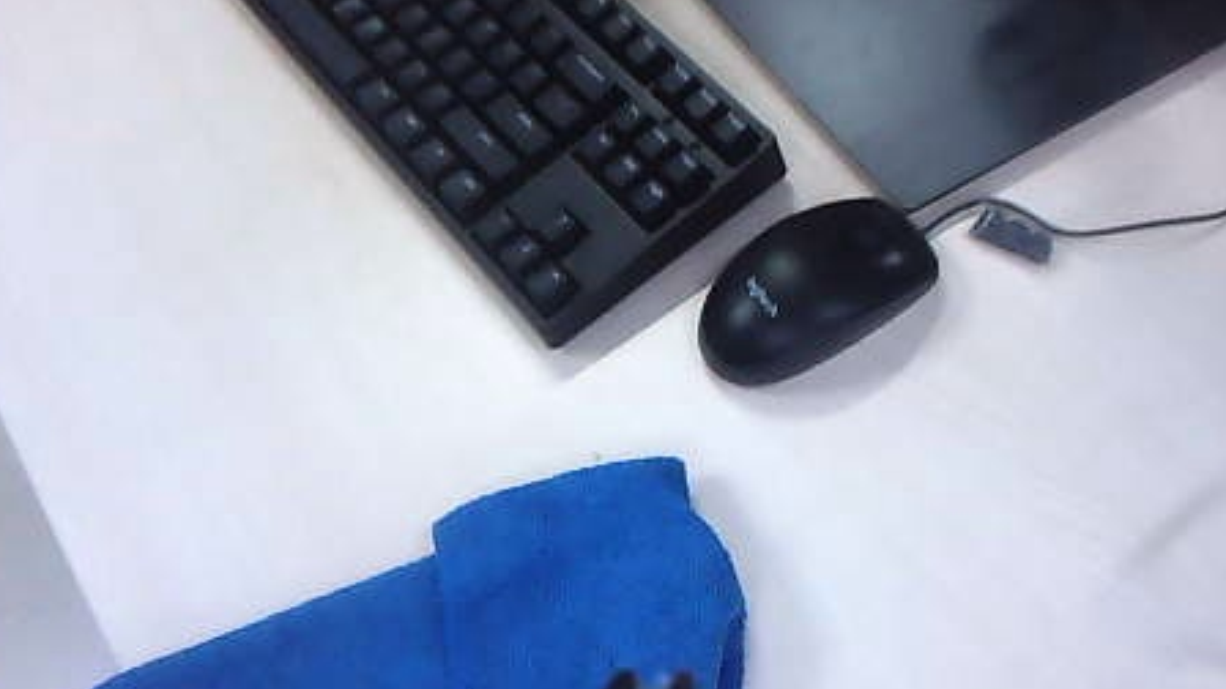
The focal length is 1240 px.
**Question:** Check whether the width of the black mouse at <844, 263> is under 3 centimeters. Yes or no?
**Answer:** No

